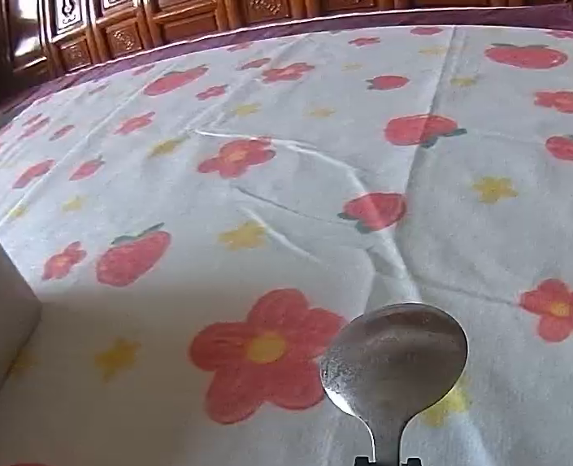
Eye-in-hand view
**Distance of the metal spoon at (394,357) from the lens? Use cm.**
Approx. 13.7 centimeters.

**For this image, determine the depth of the spot at pixel (122,110). Use cm.**
Approx. 54.0 centimeters.

**Which is closer to where the photo was taken from, the spot at pixel (366,37) or the spot at pixel (351,250)?**
The spot at pixel (351,250).

**the camera and the spot at pixel (133,228) more than 60 centimeters apart? (yes/no)**
No.

**From where this photo was taken, how far away is the spot at pixel (447,87)? Use cm.**
Approx. 37.7 centimeters.

**Distance of the spot at pixel (405,94) from the lens? Use cm.**
Approx. 37.7 centimeters.

**Estimate depth: the spot at pixel (505,106). Use cm.**
Approx. 33.3 centimeters.

